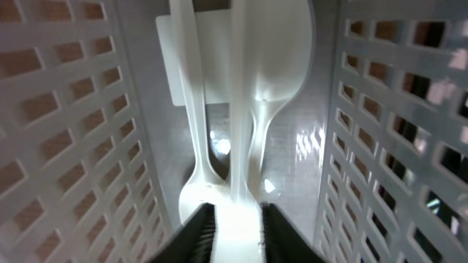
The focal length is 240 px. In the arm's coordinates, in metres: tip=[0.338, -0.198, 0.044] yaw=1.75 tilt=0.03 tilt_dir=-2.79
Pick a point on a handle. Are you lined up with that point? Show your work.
Handle: pixel (183, 14)
Where the gripper would land: (234, 149)
Offset right in the image ~ -0.025 m
Offset up in the image ~ 0.074 m
Image right, in the arm's axes = (cos(yaw), sin(yaw)) = (cos(1.75), sin(1.75)) = (-0.178, 0.984)
Image up, in the arm's axes = (-sin(yaw), cos(yaw)) = (-0.984, -0.178)
Move = offset right * image right + offset up * image up = -0.025 * (-0.178, 0.984) + 0.074 * (-0.984, -0.178) = (-0.068, -0.038) m
Target = tip + move = (0.338, -0.198) + (-0.068, -0.038) = (0.270, -0.236) m
Length of the move = sqrt((-0.068)**2 + (-0.038)**2) = 0.078 m
Lined up (within 0.02 m)? 0.078 >= 0.02, so no
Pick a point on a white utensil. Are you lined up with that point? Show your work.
White utensil: pixel (205, 189)
Where the gripper would land: (234, 149)
Offset right in the image ~ -0.019 m
Offset up in the image ~ -0.032 m
Image right, in the arm's axes = (cos(yaw), sin(yaw)) = (cos(1.75), sin(1.75)) = (-0.178, 0.984)
Image up, in the arm's axes = (-sin(yaw), cos(yaw)) = (-0.984, -0.178)
Move = offset right * image right + offset up * image up = -0.019 * (-0.178, 0.984) + (-0.032) * (-0.984, -0.178) = (0.035, -0.013) m
Target = tip + move = (0.338, -0.198) + (0.035, -0.013) = (0.373, -0.211) m
Length of the move = sqrt(0.035**2 + (-0.013)**2) = 0.037 m
Lined up (within 0.02 m)? 0.037 >= 0.02, so no
